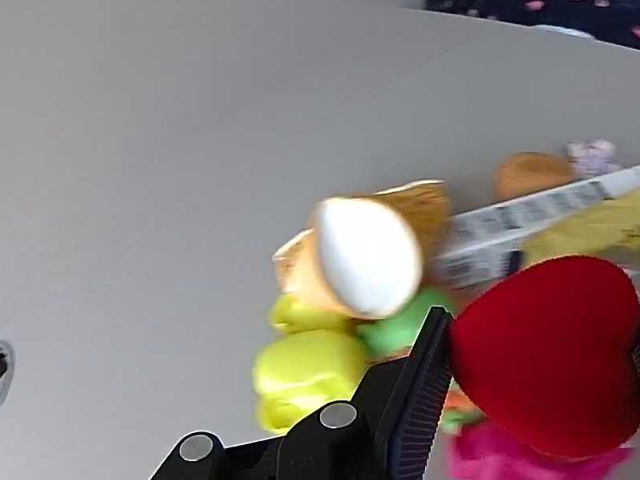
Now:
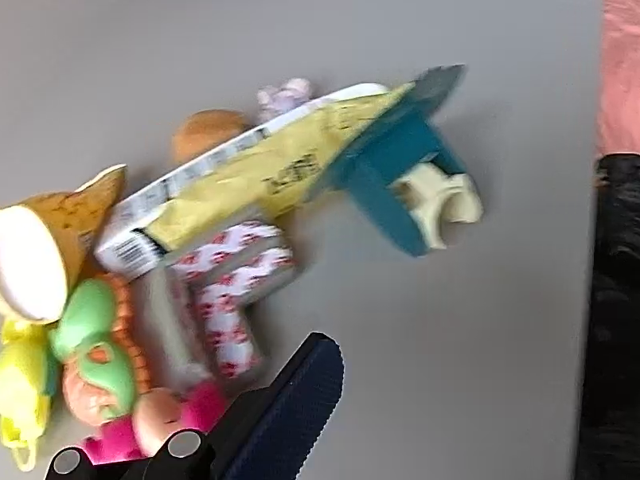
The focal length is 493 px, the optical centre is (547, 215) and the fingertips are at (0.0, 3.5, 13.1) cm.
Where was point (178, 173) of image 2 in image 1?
[516, 205]
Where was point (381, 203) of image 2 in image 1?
out of view
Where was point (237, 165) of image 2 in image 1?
[602, 213]
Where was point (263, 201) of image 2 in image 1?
[616, 247]
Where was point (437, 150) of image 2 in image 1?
out of view
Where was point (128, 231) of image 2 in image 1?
[472, 248]
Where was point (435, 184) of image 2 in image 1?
out of view
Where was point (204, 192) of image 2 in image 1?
[574, 230]
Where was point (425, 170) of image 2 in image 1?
out of view
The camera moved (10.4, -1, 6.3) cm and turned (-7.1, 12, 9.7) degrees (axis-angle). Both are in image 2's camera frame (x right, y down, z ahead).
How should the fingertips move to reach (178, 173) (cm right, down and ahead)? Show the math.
In image 1: (516, 205)
Lens distortion: too large to triangulate
Depth: about 18.7 cm
Right of the camera: about -17.7 cm
Down from the camera: about -2.0 cm
From the fingertips = (right, down, depth) - fingertips = (-17.7, -2.0, 18.7) - (0.0, 3.5, 13.1) = (-17.7, -5.5, 5.6) cm
Between the fingers? no
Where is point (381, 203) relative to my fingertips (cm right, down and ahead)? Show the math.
In image 1: out of view, so can't triangulate
Depth: about 18.6 cm
Right of the camera: about -6.5 cm
Down from the camera: about -0.5 cm
From the fingertips = (right, down, depth) - fingertips = (-6.5, -0.5, 18.6) - (0.0, 3.5, 13.1) = (-6.5, -4.0, 5.5) cm
Between the fingers? no
